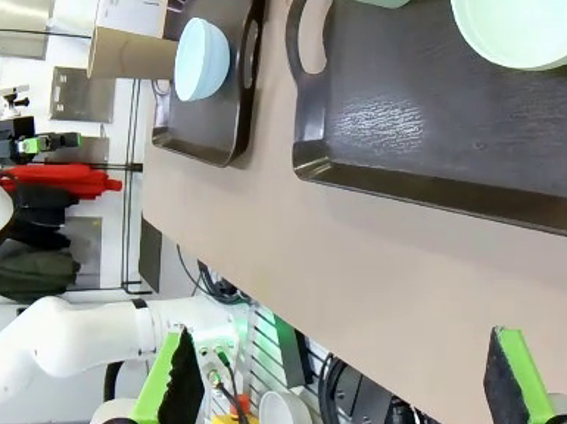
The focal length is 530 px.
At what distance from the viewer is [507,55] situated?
0.258m

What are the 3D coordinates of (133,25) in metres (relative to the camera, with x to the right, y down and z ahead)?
(-1.130, -1.361, 3.709)

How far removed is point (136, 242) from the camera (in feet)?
14.130

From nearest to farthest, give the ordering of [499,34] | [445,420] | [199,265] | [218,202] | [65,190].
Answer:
[499,34], [445,420], [218,202], [199,265], [65,190]

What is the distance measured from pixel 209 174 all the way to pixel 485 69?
50.8cm

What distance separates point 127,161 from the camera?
4050mm

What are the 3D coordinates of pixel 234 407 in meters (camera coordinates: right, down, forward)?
(-0.093, 0.358, 0.942)

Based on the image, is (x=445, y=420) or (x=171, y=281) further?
(x=171, y=281)

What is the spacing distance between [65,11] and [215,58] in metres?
3.580

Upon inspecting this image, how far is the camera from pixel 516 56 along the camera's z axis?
25.4 centimetres

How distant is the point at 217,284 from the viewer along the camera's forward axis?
1.031 meters

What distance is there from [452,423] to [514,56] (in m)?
0.260

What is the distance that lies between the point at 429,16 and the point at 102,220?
4.076 meters

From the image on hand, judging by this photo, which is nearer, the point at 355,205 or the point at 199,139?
the point at 355,205

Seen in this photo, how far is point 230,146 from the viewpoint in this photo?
0.697m

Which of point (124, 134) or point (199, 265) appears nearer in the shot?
point (199, 265)

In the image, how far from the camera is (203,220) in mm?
790

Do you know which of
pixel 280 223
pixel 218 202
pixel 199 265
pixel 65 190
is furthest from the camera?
pixel 65 190

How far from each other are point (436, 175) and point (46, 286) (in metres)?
4.106

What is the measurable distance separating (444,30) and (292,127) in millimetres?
231

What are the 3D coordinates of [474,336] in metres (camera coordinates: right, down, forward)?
(0.130, 0.087, 0.346)

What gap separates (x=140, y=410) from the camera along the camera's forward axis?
0.352 feet

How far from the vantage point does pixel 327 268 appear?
50.4 centimetres
